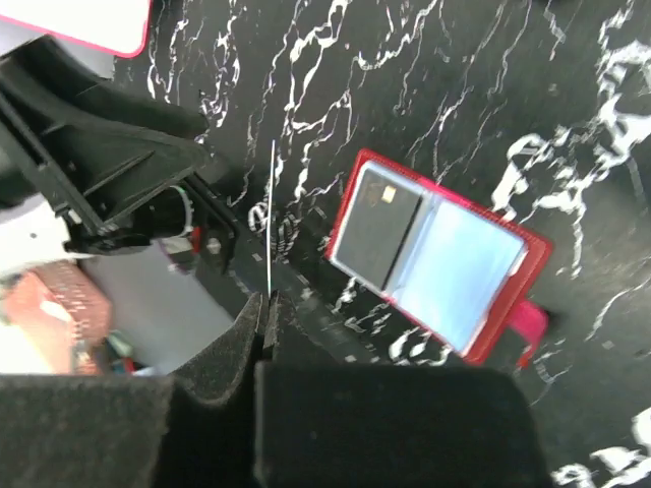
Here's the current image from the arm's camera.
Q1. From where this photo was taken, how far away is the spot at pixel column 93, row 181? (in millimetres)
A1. Around 215 mm.

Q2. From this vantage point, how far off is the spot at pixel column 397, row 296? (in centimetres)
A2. Around 34.9 cm.

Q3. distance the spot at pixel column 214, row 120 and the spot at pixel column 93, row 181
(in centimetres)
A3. Around 28.8 cm.

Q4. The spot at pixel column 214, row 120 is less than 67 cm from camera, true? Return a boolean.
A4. True

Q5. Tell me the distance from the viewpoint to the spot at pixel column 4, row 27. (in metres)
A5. Around 0.485 m.

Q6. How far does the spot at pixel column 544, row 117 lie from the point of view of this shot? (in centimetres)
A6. Around 24.7 cm.

